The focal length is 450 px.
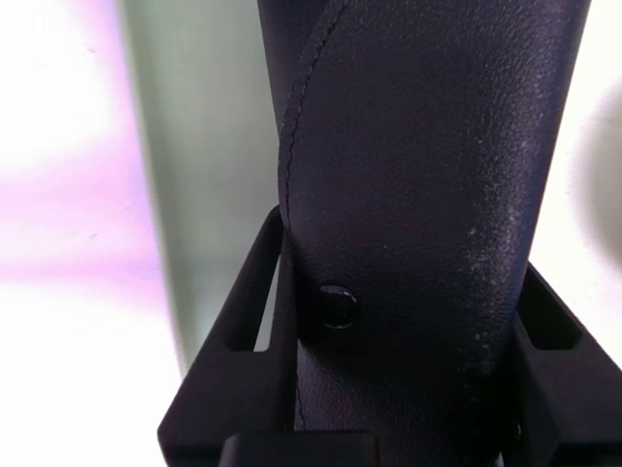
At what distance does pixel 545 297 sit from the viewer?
10.0cm

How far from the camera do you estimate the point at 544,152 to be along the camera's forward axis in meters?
0.079

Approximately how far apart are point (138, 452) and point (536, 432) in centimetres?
15.8

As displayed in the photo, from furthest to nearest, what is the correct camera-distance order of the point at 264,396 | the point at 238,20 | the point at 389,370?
the point at 238,20, the point at 389,370, the point at 264,396

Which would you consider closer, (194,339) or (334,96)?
(334,96)

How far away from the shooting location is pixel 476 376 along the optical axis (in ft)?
0.308

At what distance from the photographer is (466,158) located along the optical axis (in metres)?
0.079

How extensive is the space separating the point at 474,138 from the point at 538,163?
0.044 feet

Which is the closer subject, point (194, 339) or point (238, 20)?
point (238, 20)

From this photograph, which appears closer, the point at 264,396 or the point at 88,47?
the point at 264,396

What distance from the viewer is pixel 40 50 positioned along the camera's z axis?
0.504 feet

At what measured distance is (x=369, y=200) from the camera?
0.088m

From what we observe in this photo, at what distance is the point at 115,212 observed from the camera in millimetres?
164

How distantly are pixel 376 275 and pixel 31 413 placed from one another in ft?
0.532

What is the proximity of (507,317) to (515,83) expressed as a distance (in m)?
0.046

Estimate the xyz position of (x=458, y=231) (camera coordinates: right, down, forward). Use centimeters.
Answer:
(2.8, 0.0, 8.4)

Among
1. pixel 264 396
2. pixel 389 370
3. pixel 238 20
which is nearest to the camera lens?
pixel 264 396

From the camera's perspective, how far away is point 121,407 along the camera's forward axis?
0.179m

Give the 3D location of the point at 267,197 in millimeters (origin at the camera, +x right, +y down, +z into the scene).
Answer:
(-15, -12, 158)

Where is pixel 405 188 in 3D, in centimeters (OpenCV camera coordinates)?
(1.8, -0.9, 8.5)

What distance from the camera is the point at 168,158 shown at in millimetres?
158

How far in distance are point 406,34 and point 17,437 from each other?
20.4 centimetres

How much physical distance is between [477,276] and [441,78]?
0.038 m
